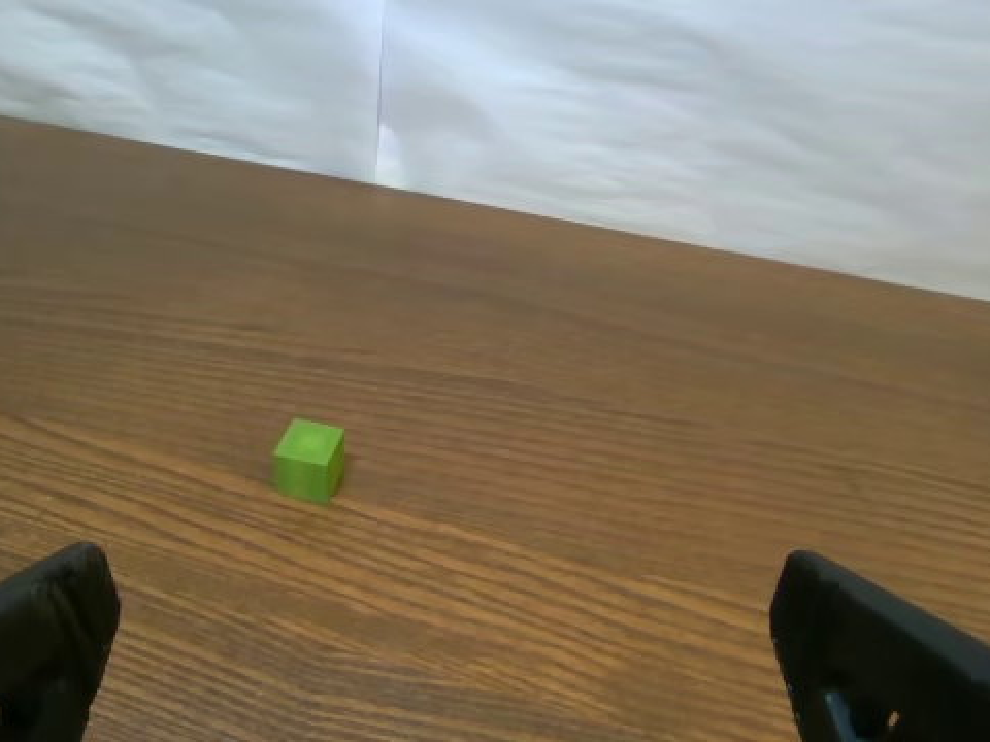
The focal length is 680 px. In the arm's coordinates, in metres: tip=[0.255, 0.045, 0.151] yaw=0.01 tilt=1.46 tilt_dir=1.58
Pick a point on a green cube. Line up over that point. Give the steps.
Green cube: pixel (310, 458)
Going straight down, the gripper lands: below the picture
Error right in the picture ≈ -0.053 m
Error up in the picture ≈ 0.174 m
Picture right, in the arm's axes = (cos(yaw), sin(yaw)) = (cos(0.01), sin(0.01)) = (1.000, 0.010)
Picture up, in the arm's axes = (-sin(yaw), cos(yaw)) = (-0.010, 1.000)
Move = error right · picture right + error up · picture up = -0.053 · (1.000, 0.010) + 0.174 · (-0.010, 1.000) = (-0.055, 0.173) m
Target = tip + move = (0.255, 0.045) + (-0.055, 0.173) = (0.200, 0.218) m
Length of the move = √((-0.055)² + 0.173²) = 0.182 m
Lined up to begin with (within 0.02 m)? 0.182 ≥ 0.02, so no
